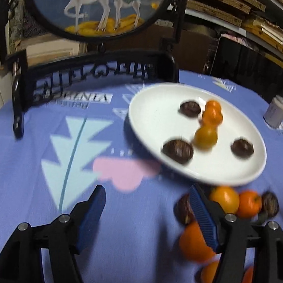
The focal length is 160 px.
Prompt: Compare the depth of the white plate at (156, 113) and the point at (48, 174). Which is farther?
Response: The white plate at (156, 113).

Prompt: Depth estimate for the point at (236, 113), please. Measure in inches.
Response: That's 11.8 inches.

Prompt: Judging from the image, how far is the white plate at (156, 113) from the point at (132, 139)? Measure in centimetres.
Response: Around 7.6 centimetres, point to point.

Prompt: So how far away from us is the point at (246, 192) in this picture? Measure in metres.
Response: Maybe 0.159 metres.

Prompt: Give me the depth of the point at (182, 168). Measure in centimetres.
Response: 16.5 centimetres or so.

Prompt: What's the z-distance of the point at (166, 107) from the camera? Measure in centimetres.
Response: The depth is 30.2 centimetres.

